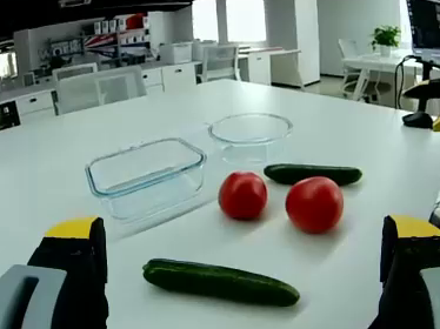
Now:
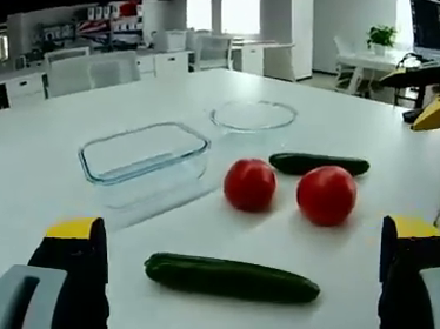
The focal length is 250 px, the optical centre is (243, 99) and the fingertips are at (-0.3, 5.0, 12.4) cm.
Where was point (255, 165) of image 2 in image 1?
[247, 177]
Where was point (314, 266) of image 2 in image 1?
[300, 272]
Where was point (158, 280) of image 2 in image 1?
[155, 283]
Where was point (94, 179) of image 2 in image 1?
[99, 193]
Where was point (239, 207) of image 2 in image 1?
[233, 217]
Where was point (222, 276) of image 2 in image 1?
[215, 281]
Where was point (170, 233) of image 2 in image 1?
[168, 241]
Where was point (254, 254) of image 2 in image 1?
[245, 260]
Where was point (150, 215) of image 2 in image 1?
[150, 225]
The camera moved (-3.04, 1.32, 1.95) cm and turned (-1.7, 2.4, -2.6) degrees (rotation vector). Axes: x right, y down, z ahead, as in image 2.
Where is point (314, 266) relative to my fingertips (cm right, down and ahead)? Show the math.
Match in image 1: (300, 272)
Lens distortion: too large to triangulate
Estimated depth ≈ 21.2 cm
Right of the camera ≈ 7.5 cm
Down from the camera ≈ 17.6 cm
From the fingertips = (right, down, depth) - fingertips = (7.5, 17.6, 21.2) - (-0.3, 5.0, 12.4) = (7.8, 12.6, 8.8) cm
Between the fingers? no
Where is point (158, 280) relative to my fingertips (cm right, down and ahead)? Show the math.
Match in image 1: (155, 283)
Lens distortion: too large to triangulate
Estimated depth ≈ 18.2 cm
Right of the camera ≈ -8.2 cm
Down from the camera ≈ 17.4 cm
From the fingertips = (right, down, depth) - fingertips = (-8.2, 17.4, 18.2) - (-0.3, 5.0, 12.4) = (-7.9, 12.4, 5.8) cm
Between the fingers? no
